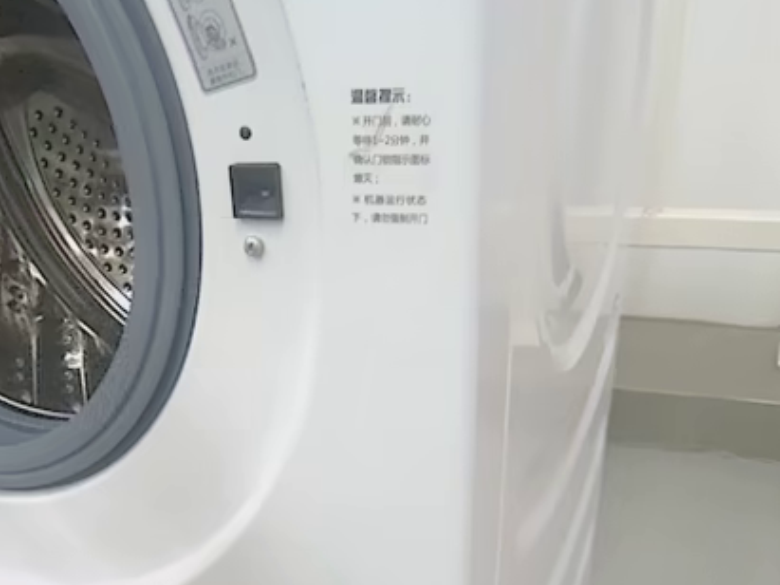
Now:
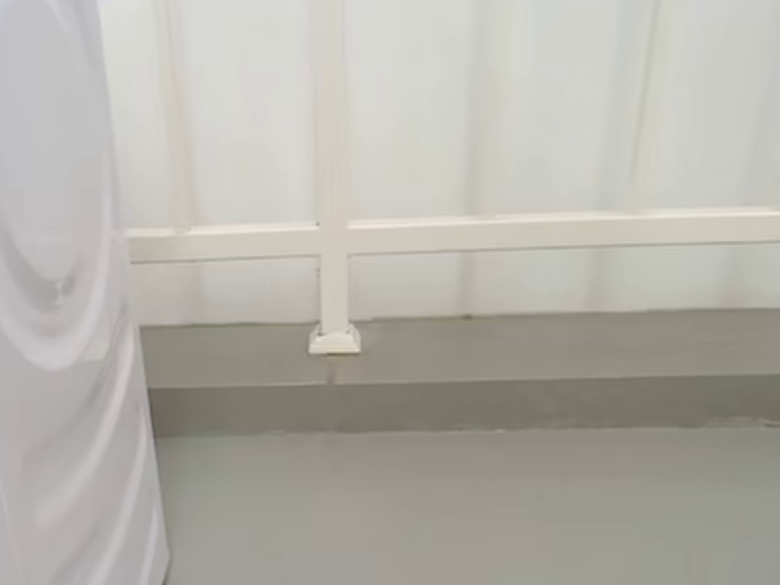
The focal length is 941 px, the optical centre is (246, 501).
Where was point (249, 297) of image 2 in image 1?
[702, 294]
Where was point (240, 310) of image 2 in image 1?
[687, 308]
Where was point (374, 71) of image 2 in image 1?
out of view
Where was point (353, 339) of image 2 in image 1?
out of view
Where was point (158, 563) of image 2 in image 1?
out of view
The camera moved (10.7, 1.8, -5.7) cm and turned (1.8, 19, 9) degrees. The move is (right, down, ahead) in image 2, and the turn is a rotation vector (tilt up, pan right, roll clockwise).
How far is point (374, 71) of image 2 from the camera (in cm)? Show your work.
Match in image 1: out of view, so can't triangulate
Estimated depth ~ 114.2 cm
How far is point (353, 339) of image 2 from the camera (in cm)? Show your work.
Match in image 1: out of view, so can't triangulate
Estimated depth ~ 126.3 cm
